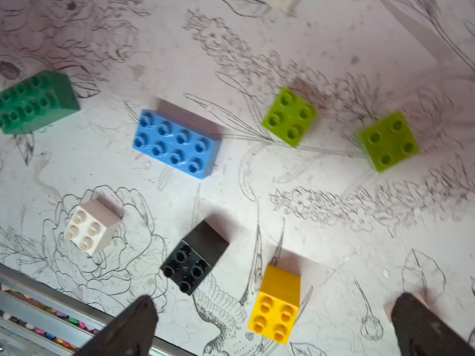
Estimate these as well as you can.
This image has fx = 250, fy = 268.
1. width of the blue brick at pixel column 183, row 147?
3.1 cm
2. How far from the camera would you say the blue brick at pixel column 183, row 147 is?
19.5 cm
3. I need the length of the blue brick at pixel column 183, row 147.
6.6 cm
